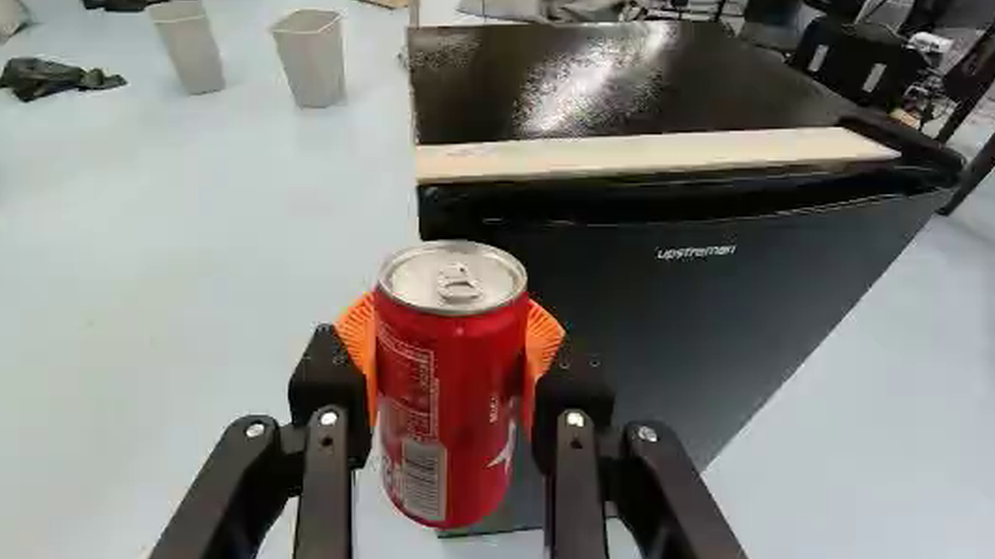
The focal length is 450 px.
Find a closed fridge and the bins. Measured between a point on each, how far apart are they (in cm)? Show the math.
Closed fridge: pixel (681, 311), depth ≈ 44.5 cm
Bins: pixel (311, 58), depth ≈ 201.7 cm
Difference in the image plane ≈ 123.5 cm
Depth difference = 201.7 - 44.5 = 157.2 cm
Total distance = sqrt(difference in the image plane^2 + depth difference^2) = sqrt(123.5^2 + 157.2^2) = 199.9 cm
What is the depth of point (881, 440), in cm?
99.2
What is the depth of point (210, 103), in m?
2.23
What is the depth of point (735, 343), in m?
0.49
